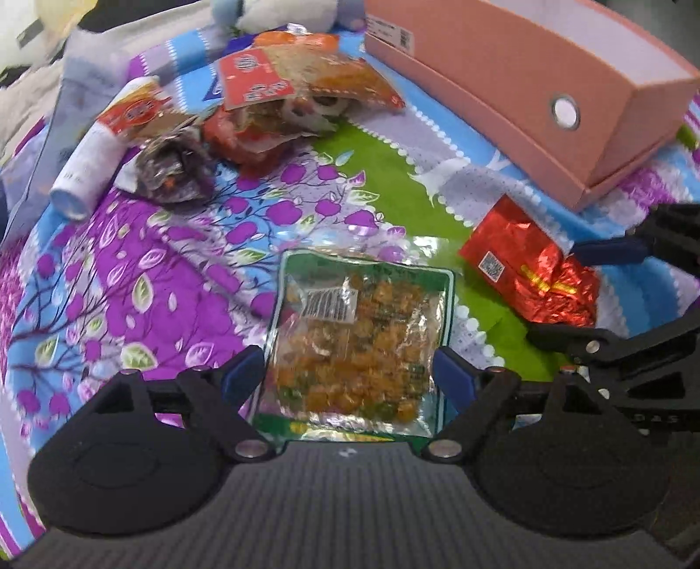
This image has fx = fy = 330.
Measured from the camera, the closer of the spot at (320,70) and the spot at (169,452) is the spot at (169,452).
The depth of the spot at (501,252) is 17.5 centimeters.
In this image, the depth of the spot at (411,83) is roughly 29.0 centimeters.
